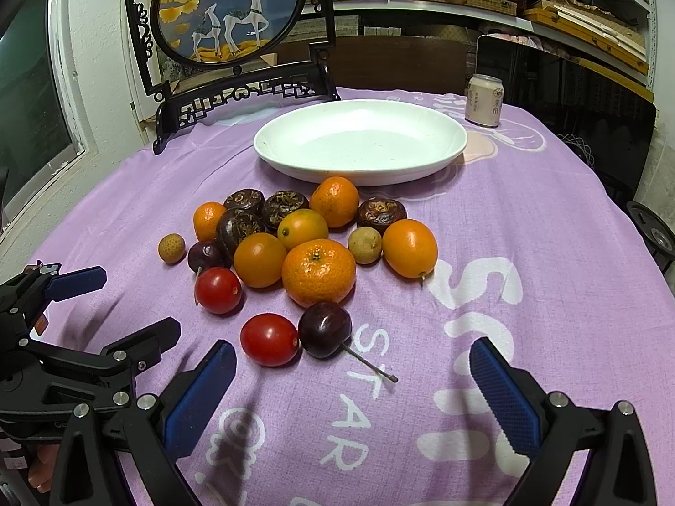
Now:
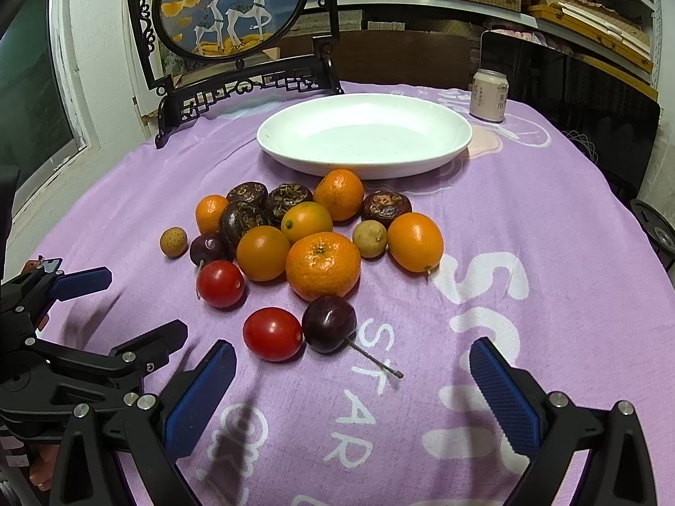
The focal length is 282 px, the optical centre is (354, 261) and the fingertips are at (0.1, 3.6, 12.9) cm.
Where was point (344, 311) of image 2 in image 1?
[339, 317]
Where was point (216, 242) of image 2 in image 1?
[214, 249]
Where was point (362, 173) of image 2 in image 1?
[357, 180]
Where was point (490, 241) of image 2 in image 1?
[485, 246]
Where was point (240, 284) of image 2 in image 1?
[238, 290]
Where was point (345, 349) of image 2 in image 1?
[341, 354]
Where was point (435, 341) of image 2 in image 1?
[429, 346]
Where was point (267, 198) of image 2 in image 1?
[263, 205]
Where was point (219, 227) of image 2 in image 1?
[216, 234]
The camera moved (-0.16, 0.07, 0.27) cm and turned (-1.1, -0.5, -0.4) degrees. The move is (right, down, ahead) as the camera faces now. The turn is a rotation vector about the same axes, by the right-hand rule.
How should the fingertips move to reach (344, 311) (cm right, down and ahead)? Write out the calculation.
In image 1: (339, 317)
Lens distortion: small
Without the rotation = (339, 317) rotated by (1.1, 0.5, 0.4) degrees = (341, 311)
Disparity in x = 341 - 344 = -3 px, too small to triangulate
Estimated depth ≈ 14.3 cm
Right of the camera = (x - centre x) · depth / focal length = (344 - 354) · 14.3 / 282 = -0.5 cm
Down from the camera = (y - centre y) · depth / focal length = (311 - 261) · 14.3 / 282 = 2.5 cm
From the fingertips = (right, down, depth) - fingertips = (-0.5, 2.5, 14.3) - (0.1, 3.6, 12.9) = (-0.6, -1.1, 1.4) cm
Between the fingers? no
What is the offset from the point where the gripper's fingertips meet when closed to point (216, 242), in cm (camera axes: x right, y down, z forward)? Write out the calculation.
In image 1: (214, 249)
Lens distortion: small
Without the rotation = (214, 249) rotated by (1.1, 0.5, 0.4) degrees = (217, 243)
Disparity in x = 217 - 216 = 1 px, too small to triangulate
Estimated depth ≈ 18.4 cm
Right of the camera ≈ -9.9 cm
Down from the camera ≈ -1.3 cm
From the fingertips = (right, down, depth) - fingertips = (-9.9, -1.3, 18.4) - (0.1, 3.6, 12.9) = (-10.0, -4.9, 5.5) cm
Between the fingers? no
